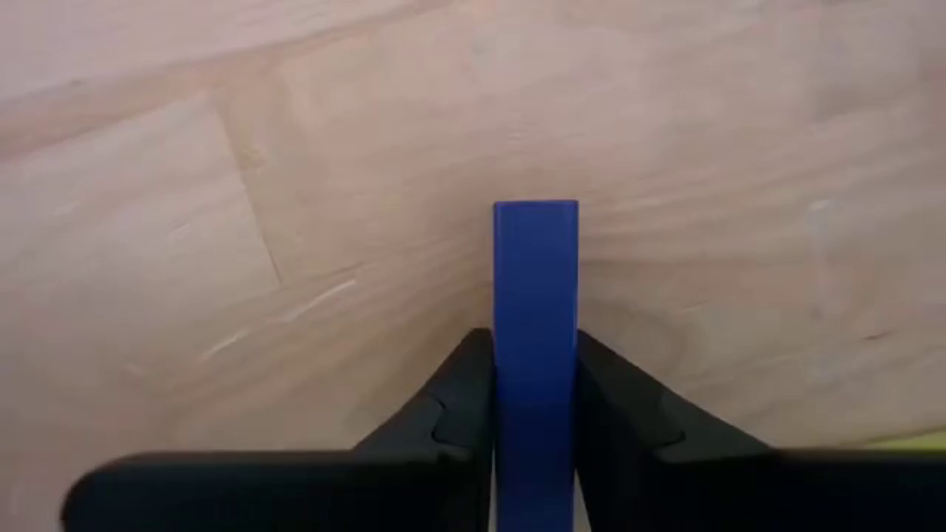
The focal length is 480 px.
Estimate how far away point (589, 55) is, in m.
0.098
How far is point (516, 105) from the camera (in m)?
0.100
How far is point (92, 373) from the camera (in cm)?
11.5
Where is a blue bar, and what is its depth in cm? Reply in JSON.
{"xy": [535, 281], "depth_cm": 8.3}
